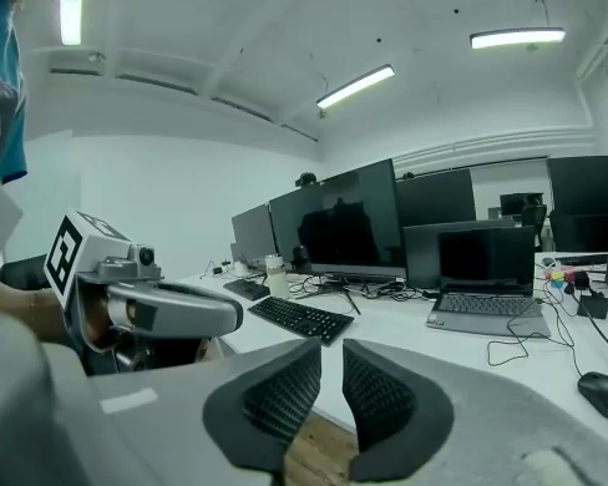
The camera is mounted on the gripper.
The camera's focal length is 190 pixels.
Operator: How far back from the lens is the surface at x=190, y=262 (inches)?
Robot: That's 88.9 in.
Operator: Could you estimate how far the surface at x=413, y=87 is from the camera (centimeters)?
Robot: Looks like 231.0 cm.
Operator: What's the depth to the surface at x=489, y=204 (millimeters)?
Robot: 2284 mm, roughly.
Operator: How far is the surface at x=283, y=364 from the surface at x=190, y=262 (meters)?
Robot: approx 2.620 m
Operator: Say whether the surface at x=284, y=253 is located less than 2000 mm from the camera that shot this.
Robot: yes
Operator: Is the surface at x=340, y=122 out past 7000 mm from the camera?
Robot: no
